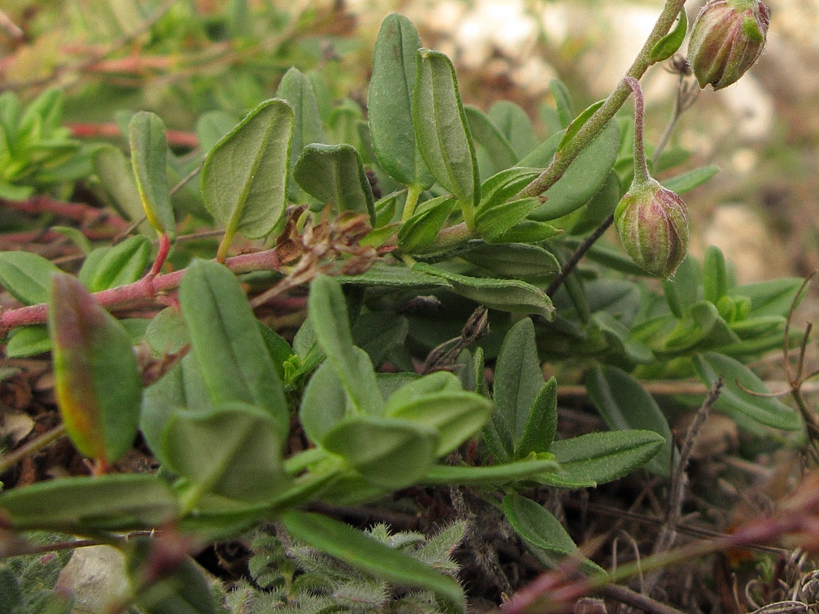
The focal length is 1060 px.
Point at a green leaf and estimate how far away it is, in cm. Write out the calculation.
Position in the image: (93, 372)
Edge pixels: (68, 275), (115, 460)
Size in the image = sqrt((115 - 68)^2 + (460 - 275)^2) = 191 px
Actual size ≈ 1.3 cm
Depth = focal length * actual size / size in the image = 1060 * 1.3 / 191 = 7.2 cm
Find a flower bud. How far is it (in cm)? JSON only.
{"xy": [652, 228], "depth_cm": 8.7}
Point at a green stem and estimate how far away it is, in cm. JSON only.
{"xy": [639, 134], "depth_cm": 8.5}
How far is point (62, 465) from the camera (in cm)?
10.1
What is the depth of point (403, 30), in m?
0.093
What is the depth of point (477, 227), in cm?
8.9
